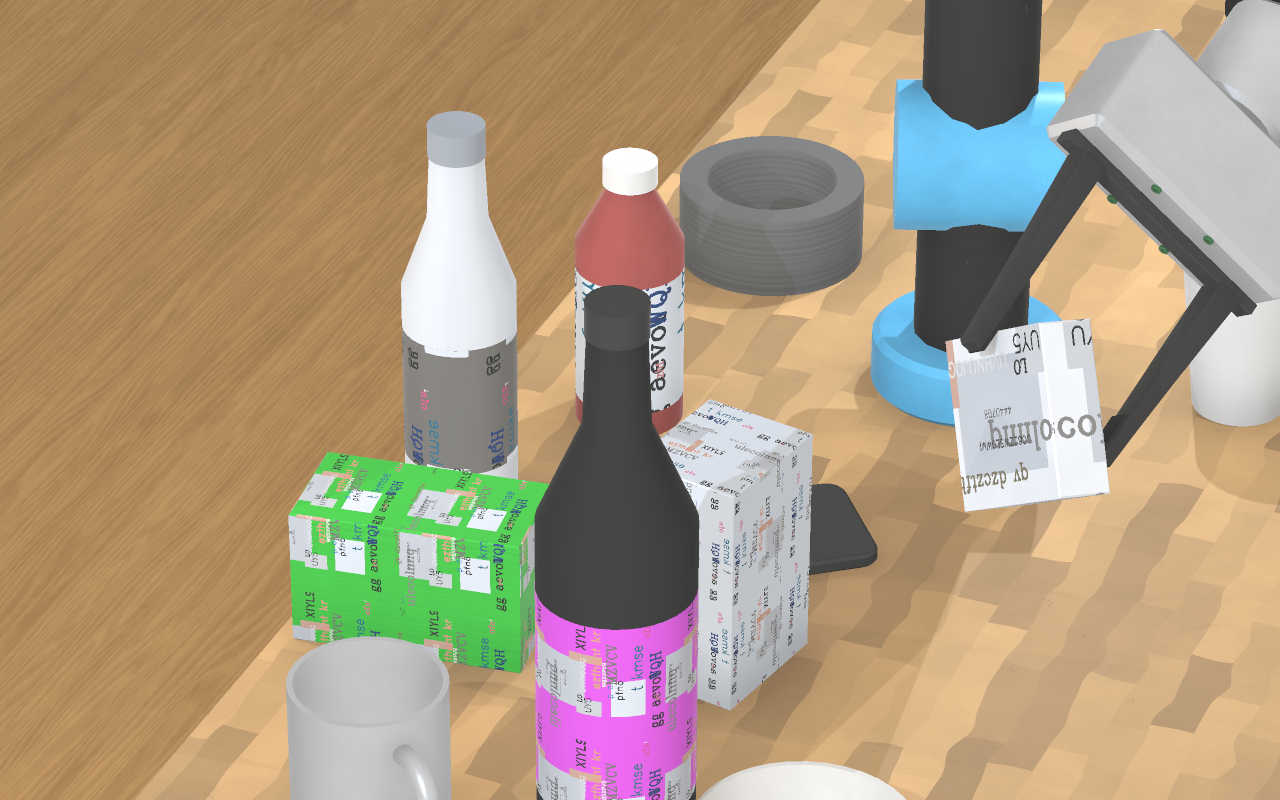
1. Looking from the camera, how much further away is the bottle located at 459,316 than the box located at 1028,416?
Approximately 0.42 metres.
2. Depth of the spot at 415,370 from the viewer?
Approximately 2.53 metres.
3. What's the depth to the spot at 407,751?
Approximately 2.26 metres.
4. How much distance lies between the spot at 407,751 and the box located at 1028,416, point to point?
Approximately 0.36 metres.
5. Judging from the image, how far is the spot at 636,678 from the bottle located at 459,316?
Approximately 0.33 metres.
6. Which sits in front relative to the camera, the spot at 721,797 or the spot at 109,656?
The spot at 721,797.
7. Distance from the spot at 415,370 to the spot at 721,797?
Approximately 0.33 metres.
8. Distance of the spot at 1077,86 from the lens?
Approximately 2.15 metres.
